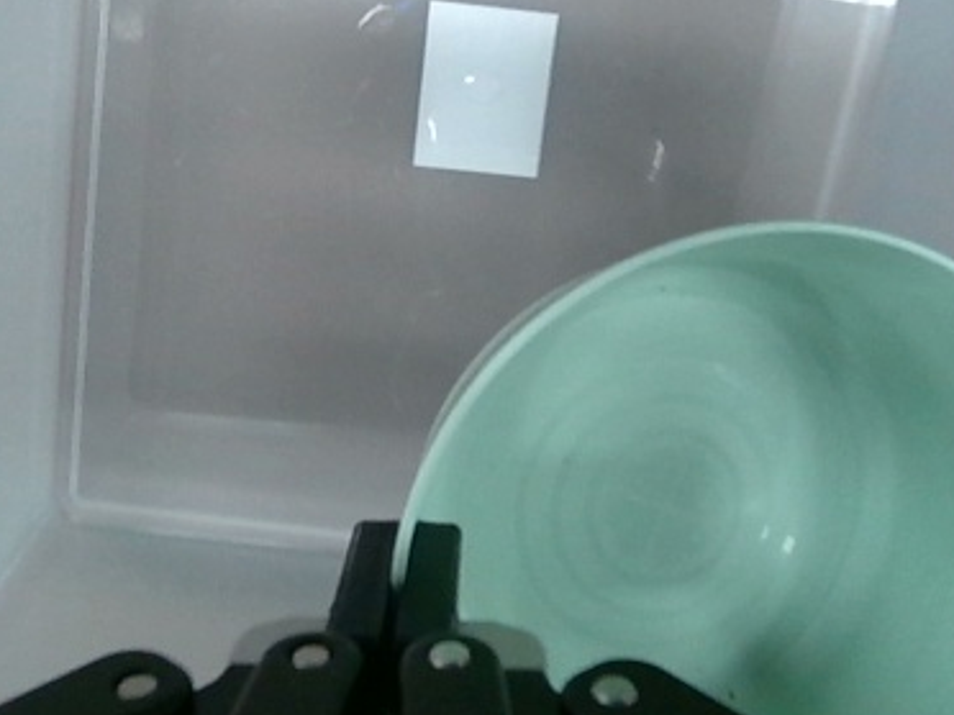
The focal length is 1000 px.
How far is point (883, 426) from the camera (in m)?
0.193
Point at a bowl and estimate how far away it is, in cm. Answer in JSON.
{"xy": [778, 516], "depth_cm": 20.6}
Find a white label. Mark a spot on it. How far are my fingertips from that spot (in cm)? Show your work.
Where the fingertips would meet: pixel (404, 617), depth ≈ 16.4 cm
White label: pixel (485, 85), depth ≈ 27.8 cm
Ahead = object depth − fingertip depth = 27.8 − 16.4 = 11.4 cm
Right of the fingertips ≈ 1.6 cm
Down from the fingertips ≈ -10.6 cm
Total distance = √(ahead² + right² + down²) = √(11.4² + 1.6² + (-10.6)²) = 15.6 cm
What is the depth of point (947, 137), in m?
0.251
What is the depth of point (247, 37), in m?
0.273
